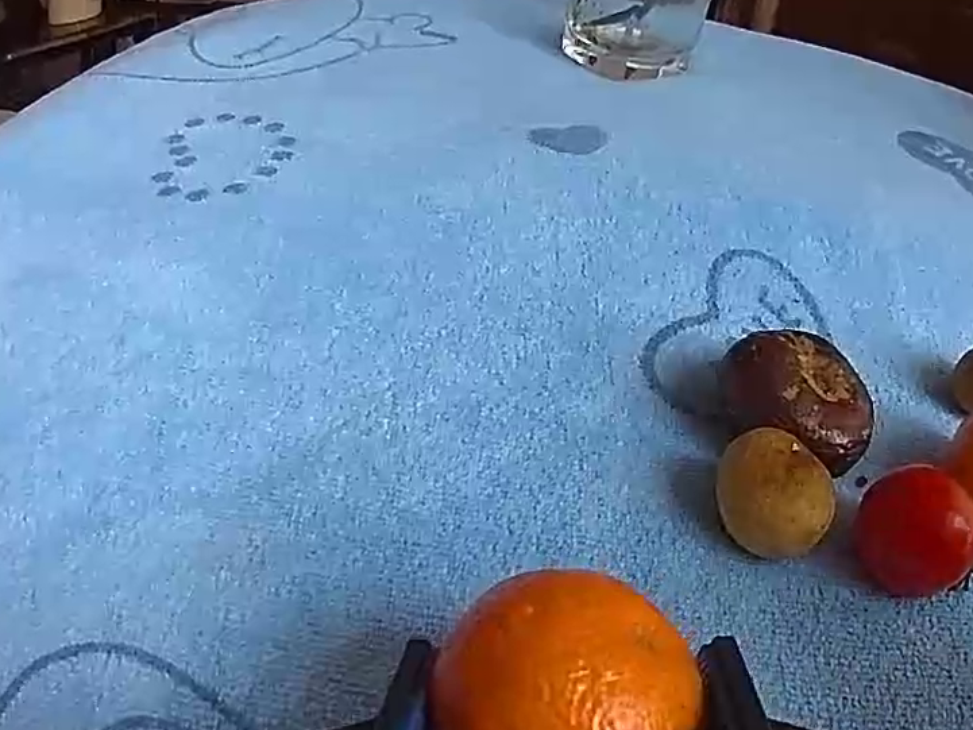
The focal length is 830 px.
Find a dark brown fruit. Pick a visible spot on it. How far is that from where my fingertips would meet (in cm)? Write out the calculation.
Where the fingertips would meet: at (569, 664), depth ≈ 13.1 cm
Dark brown fruit: at (792, 383), depth ≈ 19.0 cm
Forward = object depth - fingertip depth = 19.0 - 13.1 = 5.9 cm
Right of the fingertips ≈ 5.2 cm
Down from the fingertips ≈ -5.0 cm
Distance = √(forward² + right² + down²) = √(5.9² + 5.2² + (-5.0)²) = 9.3 cm
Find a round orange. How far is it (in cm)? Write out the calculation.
Pixel: (560, 682)
Edge pixels: (431, 711), (701, 711)
Size in pixels = 701 - 431 = 270 px
True size ≈ 3.4 cm
Distance from the camera = focal length × true size / size in pixels = 830 × 3.4 / 270 = 10.5 cm
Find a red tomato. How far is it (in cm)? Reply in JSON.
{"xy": [919, 529], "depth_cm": 16.6}
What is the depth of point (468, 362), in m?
0.207
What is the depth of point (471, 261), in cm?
23.8
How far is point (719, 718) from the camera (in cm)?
9.7
